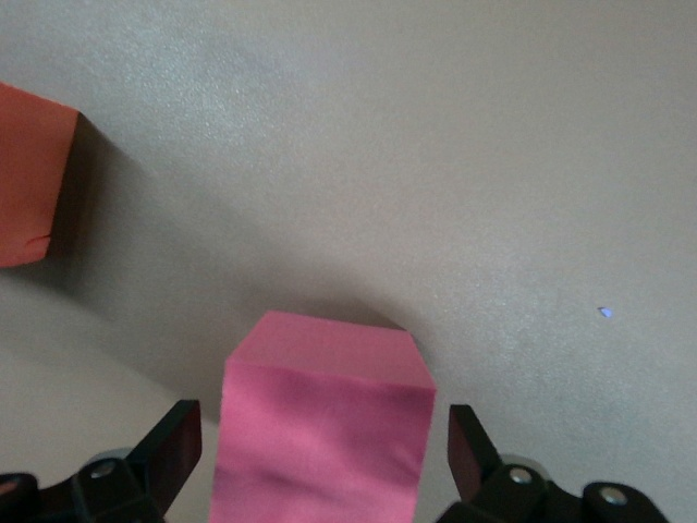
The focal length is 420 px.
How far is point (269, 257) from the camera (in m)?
0.17
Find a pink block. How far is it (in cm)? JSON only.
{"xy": [318, 436], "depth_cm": 11.8}
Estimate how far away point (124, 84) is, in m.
0.16
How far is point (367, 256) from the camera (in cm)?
17.4
